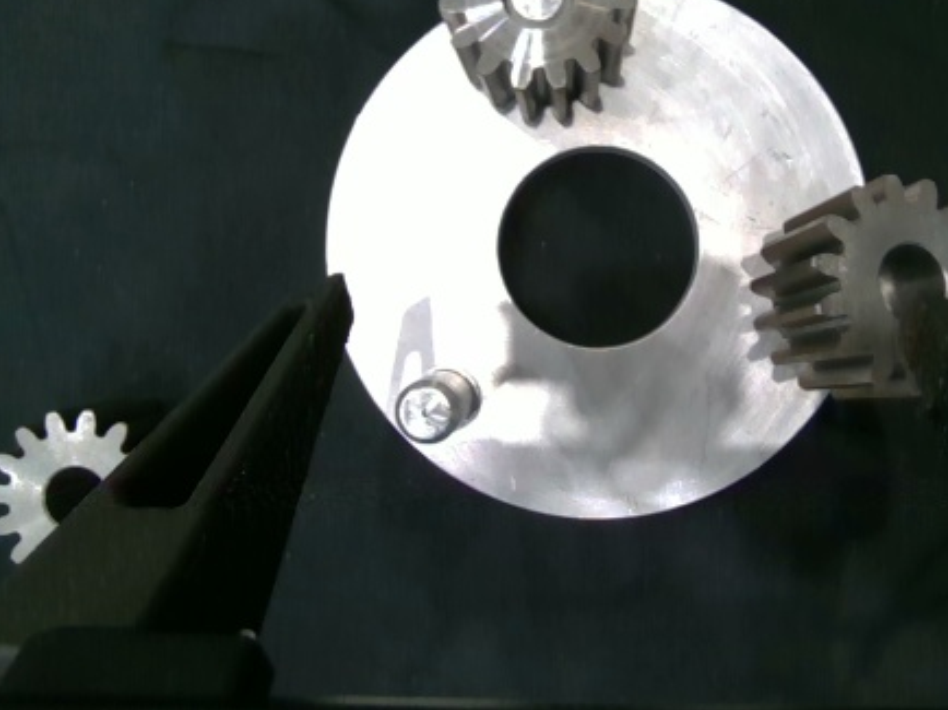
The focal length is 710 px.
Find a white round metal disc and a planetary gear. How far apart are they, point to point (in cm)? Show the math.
White round metal disc: at (614, 433), depth ≈ 17.8 cm
Planetary gear: at (540, 1), depth ≈ 14.7 cm
Gap across the image ≈ 9.6 cm
Depth gap = 17.8 - 14.7 = 3.1 cm
Straight-line distance = √(gap across the image² + depth gap²) = √(9.6² + 3.1²) = 10.1 cm
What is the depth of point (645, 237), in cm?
18.2
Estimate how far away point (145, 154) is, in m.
0.183
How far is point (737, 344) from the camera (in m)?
0.177
